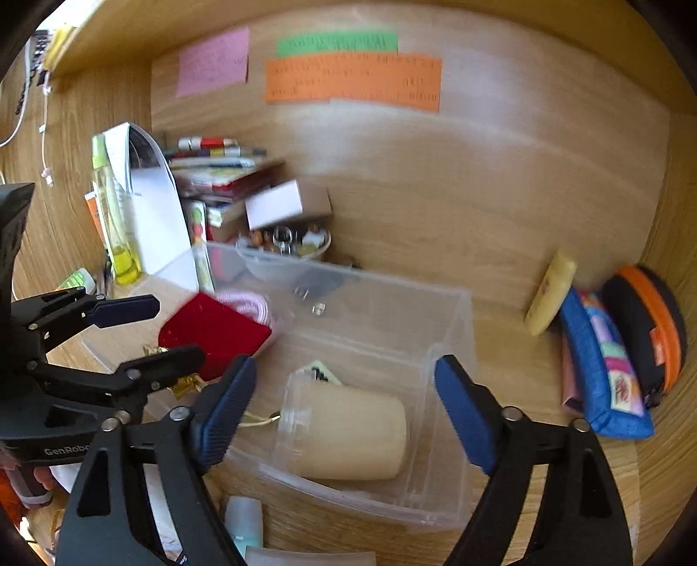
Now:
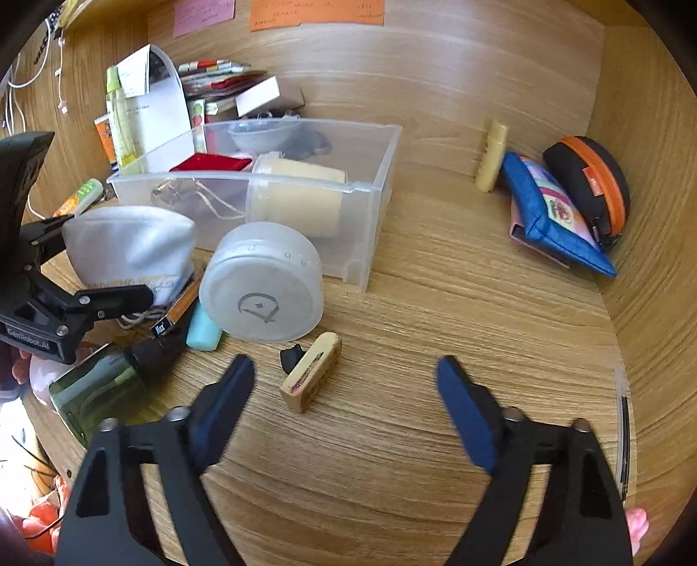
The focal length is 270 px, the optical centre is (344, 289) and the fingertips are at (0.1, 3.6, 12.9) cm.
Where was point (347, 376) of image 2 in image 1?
out of view
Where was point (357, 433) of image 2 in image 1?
out of view
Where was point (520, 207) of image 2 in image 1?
[581, 380]
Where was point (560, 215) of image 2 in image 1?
[621, 398]
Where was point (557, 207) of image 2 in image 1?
[620, 388]
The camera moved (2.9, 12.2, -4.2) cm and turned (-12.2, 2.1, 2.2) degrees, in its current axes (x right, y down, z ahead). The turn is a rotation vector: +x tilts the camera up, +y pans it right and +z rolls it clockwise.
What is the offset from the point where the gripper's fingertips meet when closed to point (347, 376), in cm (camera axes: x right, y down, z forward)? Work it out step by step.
Match in image 1: out of view, so can't triangulate
Estimated depth ≈ 14.3 cm
Right of the camera ≈ 0.2 cm
Down from the camera ≈ 4.8 cm
From the fingertips = (right, down, depth) − fingertips = (0.2, 4.8, 14.3) − (0.1, 3.6, 12.9) = (0.1, 1.2, 1.4) cm
Between the fingers? maybe
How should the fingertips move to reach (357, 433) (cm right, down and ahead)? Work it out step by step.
Match in image 1: out of view, so can't triangulate
Estimated depth ≈ 12.1 cm
Right of the camera ≈ 0.7 cm
Down from the camera ≈ 7.2 cm
From the fingertips = (right, down, depth) − fingertips = (0.7, 7.2, 12.1) − (0.1, 3.6, 12.9) = (0.6, 3.6, -0.8) cm
Between the fingers? no
